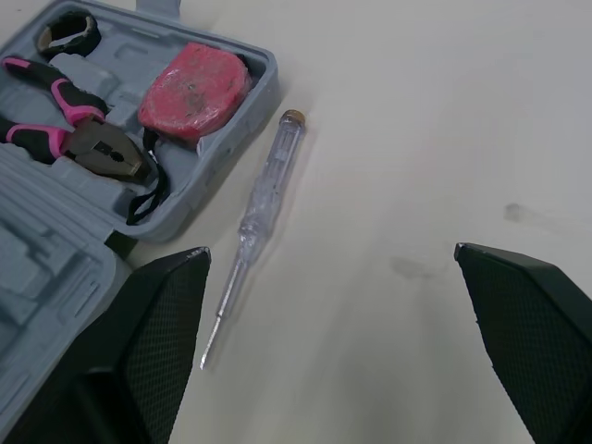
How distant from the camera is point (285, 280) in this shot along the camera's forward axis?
159mm

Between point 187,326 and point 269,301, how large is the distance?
7.8 centimetres

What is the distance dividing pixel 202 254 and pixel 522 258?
7.7cm

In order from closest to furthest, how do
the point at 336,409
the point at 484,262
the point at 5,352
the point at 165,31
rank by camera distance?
the point at 484,262, the point at 336,409, the point at 5,352, the point at 165,31

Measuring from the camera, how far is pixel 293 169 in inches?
7.23

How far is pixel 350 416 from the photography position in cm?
12.9

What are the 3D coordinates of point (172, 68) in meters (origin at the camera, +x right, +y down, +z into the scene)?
(-0.072, -0.087, 0.205)

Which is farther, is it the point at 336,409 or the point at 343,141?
the point at 343,141

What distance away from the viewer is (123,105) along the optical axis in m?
0.21

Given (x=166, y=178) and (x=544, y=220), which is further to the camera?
(x=166, y=178)

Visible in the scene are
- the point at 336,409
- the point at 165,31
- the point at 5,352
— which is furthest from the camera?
the point at 165,31

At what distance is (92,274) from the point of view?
0.568 ft

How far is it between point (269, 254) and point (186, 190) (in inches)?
1.99

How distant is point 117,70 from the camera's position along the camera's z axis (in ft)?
0.77

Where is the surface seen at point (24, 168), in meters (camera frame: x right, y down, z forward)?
(-0.157, -0.031, 0.205)

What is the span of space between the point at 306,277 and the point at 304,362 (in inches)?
1.37

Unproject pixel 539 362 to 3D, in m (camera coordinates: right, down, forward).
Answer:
(0.045, 0.026, 0.067)

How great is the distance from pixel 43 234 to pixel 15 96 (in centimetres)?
12.5

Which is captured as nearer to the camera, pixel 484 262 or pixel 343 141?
pixel 484 262

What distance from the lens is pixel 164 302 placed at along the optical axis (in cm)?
6.8

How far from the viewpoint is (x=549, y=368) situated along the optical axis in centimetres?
6.4

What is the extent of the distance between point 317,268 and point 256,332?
3.7 cm

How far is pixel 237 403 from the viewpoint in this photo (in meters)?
0.14
